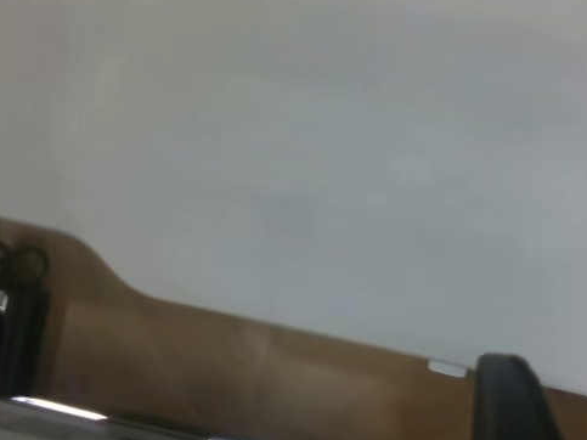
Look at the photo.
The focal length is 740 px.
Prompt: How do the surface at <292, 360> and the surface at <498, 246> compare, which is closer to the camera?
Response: surface at <498, 246>

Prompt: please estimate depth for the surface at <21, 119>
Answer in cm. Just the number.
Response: 43.6

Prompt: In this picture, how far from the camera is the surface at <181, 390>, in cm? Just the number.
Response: 142.0

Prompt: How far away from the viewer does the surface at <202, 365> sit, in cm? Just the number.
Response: 142.4

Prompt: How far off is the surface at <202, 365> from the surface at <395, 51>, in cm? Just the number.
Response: 109.2

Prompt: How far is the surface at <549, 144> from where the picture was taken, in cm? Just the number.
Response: 40.9

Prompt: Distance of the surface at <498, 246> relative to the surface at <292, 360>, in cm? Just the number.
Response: 104.3

